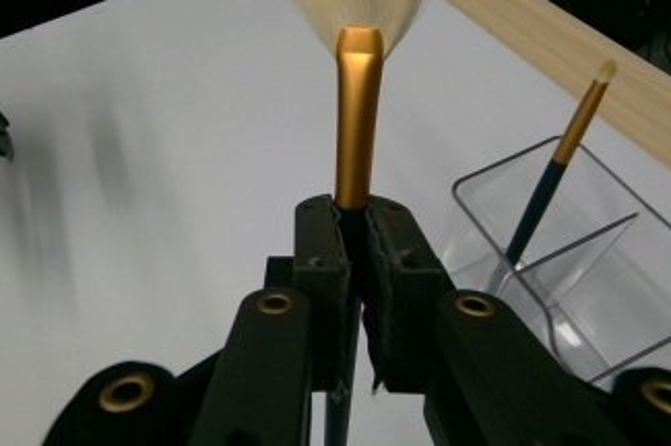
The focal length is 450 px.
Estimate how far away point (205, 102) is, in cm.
38.9
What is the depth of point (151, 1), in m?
0.492
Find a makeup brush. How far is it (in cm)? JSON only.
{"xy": [546, 190], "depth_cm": 19.6}
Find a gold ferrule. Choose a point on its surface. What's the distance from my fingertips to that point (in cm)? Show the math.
Where the fingertips would meet: at (338, 224), depth ≈ 11.2 cm
Gold ferrule: at (360, 42), depth ≈ 8.5 cm
Forward = object depth - fingertip depth = 8.5 - 11.2 = -2.7 cm
Right of the fingertips ≈ 0.2 cm
Down from the fingertips ≈ -3.6 cm
Total distance = sqrt(forward^2 + right^2 + down^2) = sqrt((-2.7)^2 + 0.2^2 + (-3.6)^2) = 4.5 cm
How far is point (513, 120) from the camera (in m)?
0.330
